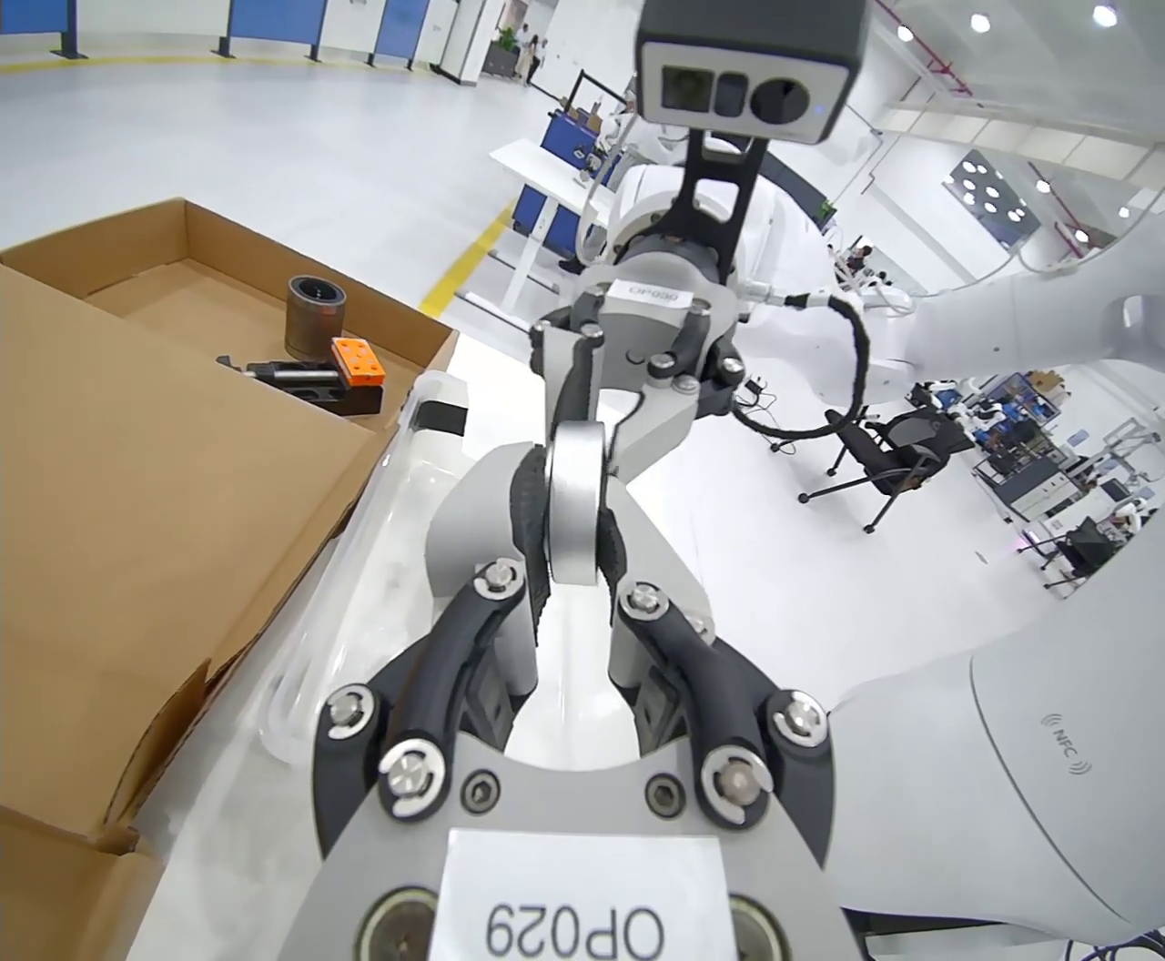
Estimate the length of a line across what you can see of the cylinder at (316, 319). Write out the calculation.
Actual size: about 5.1 cm
Edge pixels: (286, 316), (342, 323)
Size in the image = sqrt((342 - 286)^2 + (323 - 316)^2) = 56 px
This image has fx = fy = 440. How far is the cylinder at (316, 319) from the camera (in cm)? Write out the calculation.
Depth = focal length * actual size / size in the image = 440 * 5.1 / 56 = 40.1 cm
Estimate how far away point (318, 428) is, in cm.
31.9
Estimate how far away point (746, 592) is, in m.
1.81
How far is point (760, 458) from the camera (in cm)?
271.2
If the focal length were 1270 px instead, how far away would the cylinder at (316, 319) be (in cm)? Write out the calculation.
Depth = focal length * actual size / size in the image = 1270 * 5.1 / 56 = 115.7 cm
